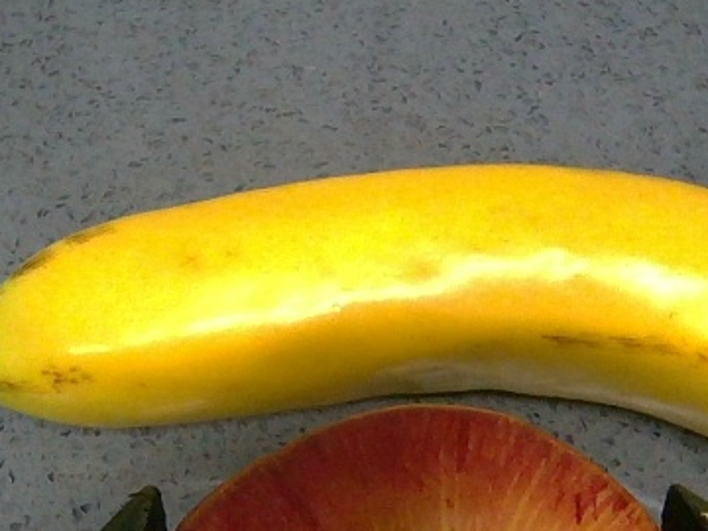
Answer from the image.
- How long would a straight line from the long banana at (486, 297) to the point at (50, 225) be? (in m)
- about 0.11 metres
- From this vantage point, how far off is the long banana at (486, 297)? (in m)
- about 0.13 metres
- Tell me the distance from the viewpoint to the point at (187, 105). (in m)
- about 0.21 metres
- Judging from the image, how far is the point at (187, 105) from the point at (553, 427)? (in m)
- about 0.12 metres
- Is the point at (142, 388) or the point at (427, 150) the nearer one?
- the point at (142, 388)
